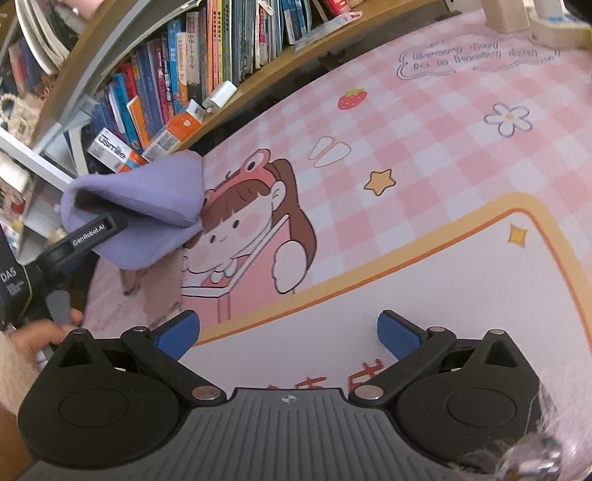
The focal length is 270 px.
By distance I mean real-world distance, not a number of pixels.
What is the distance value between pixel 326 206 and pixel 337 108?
0.143 meters

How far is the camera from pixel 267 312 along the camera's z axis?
0.210m

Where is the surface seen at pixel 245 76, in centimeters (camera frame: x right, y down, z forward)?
(-7.4, -30.7, 42.7)

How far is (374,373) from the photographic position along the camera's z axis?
0.140 m

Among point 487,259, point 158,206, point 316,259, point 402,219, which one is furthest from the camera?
point 158,206

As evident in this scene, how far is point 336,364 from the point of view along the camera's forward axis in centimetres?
15.8

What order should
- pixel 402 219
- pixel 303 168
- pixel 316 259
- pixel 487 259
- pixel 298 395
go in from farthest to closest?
pixel 303 168 > pixel 316 259 > pixel 402 219 > pixel 487 259 > pixel 298 395

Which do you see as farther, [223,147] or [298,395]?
[223,147]

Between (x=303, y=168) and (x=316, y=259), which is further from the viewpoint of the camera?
(x=303, y=168)

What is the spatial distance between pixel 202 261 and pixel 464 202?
261 mm

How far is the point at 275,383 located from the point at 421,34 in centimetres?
44.5

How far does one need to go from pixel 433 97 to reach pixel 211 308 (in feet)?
0.962

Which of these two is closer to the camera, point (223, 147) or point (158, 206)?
point (158, 206)

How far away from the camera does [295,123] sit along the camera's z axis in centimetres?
32.5

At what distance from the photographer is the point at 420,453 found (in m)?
0.036

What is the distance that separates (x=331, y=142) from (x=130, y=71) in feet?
1.402

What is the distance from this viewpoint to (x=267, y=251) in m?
0.243

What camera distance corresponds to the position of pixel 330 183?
0.235 meters

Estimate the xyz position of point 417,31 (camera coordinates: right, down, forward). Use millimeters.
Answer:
(188, -308, 272)

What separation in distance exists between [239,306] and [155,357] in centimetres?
16.5

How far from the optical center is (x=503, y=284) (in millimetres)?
116

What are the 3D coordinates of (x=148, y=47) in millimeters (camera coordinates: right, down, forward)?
(-242, -349, 347)

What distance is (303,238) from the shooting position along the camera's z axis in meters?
0.224
